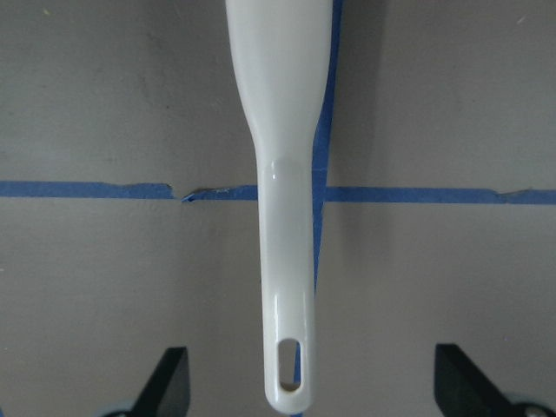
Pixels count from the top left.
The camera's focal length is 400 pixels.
The spot at (247,84) has a depth from the camera of 6.1 inches.
The distance from the camera to the spot at (144,23) is 7.5 inches.
The camera sees the spot at (541,293) at a depth of 10.8 inches.
The distance from the spot at (144,23) to the spot at (487,229) is 8.9 inches.
The distance of the spot at (232,115) from the spot at (351,230) is about 3.9 inches.
The spot at (487,229) has a depth from the camera of 9.8 inches.
